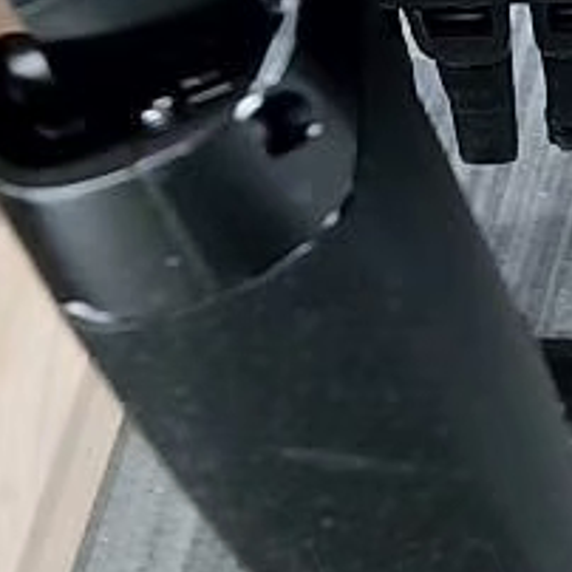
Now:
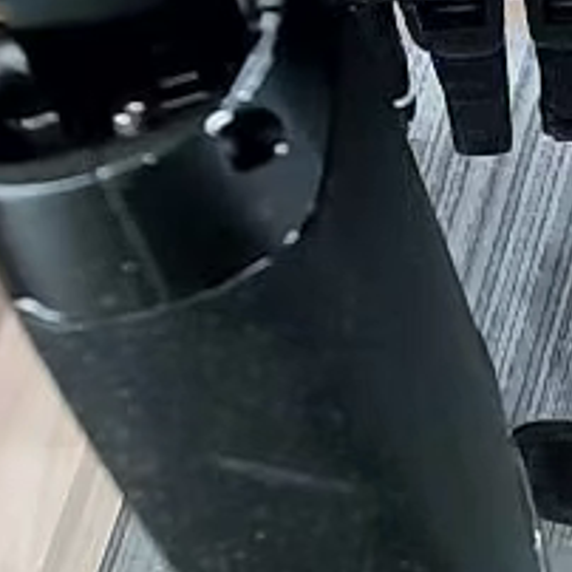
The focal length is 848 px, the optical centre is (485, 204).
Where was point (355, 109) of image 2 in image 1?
on the gripper
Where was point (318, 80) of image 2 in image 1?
on the gripper
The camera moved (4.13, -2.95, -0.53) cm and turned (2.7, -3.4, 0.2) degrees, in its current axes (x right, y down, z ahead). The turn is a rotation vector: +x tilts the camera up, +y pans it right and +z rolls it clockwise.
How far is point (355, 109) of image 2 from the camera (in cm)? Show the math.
Same point in image 1: it moves with the camera, so can't triangulate
Depth ≈ 7.5 cm
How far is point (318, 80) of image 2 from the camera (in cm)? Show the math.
Same point in image 1: it moves with the camera, so can't triangulate
Depth ≈ 7.1 cm
